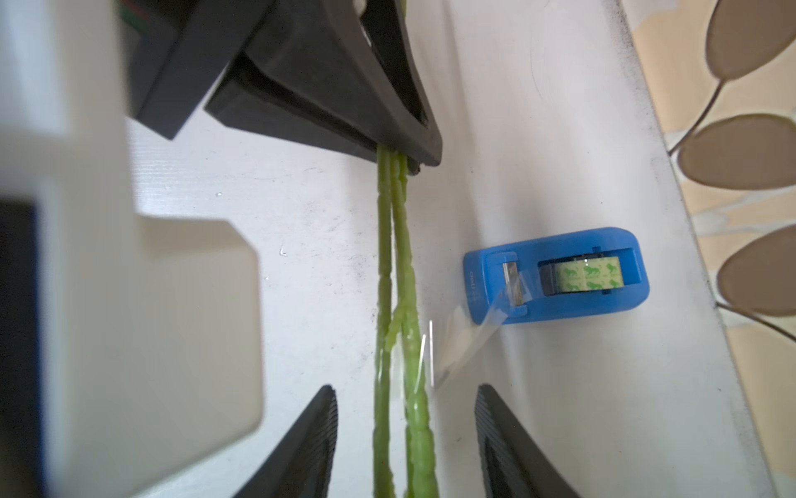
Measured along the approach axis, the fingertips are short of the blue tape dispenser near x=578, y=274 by 3.6 in.
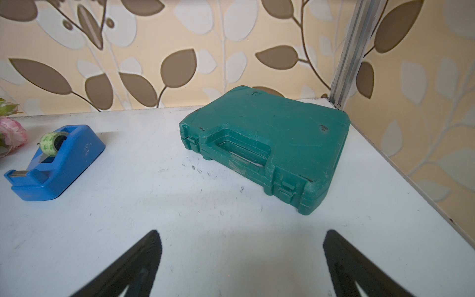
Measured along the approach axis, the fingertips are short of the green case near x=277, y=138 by 6.1 in.
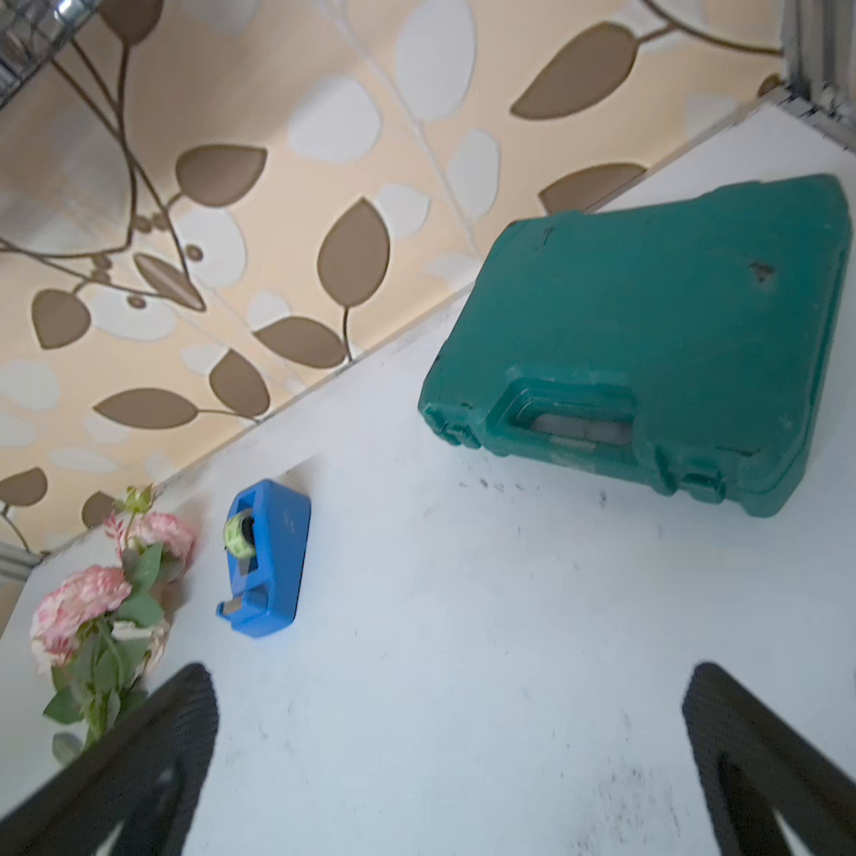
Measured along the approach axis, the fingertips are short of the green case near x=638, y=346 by 8.2 in.
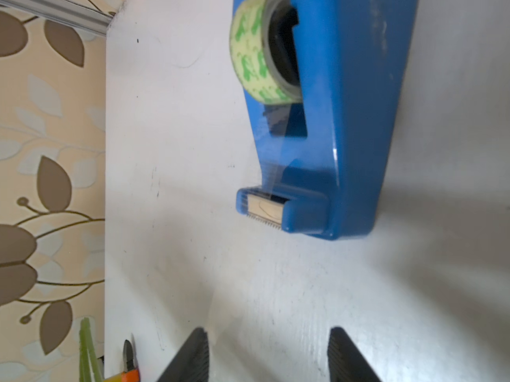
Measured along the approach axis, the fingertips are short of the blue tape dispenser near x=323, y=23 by 1.2 in.
